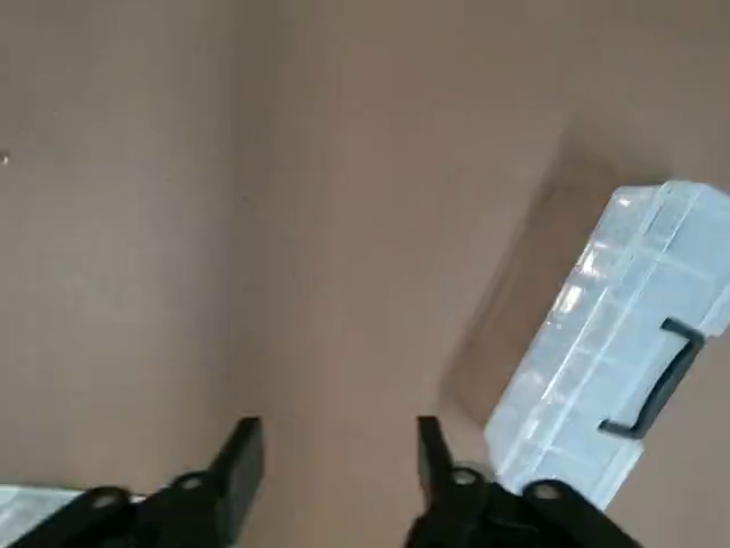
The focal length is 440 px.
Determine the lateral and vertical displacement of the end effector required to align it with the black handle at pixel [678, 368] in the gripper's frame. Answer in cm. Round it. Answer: Right by 32 centimetres, down by 7 centimetres
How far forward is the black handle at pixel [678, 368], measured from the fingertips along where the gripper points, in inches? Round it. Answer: 11 inches
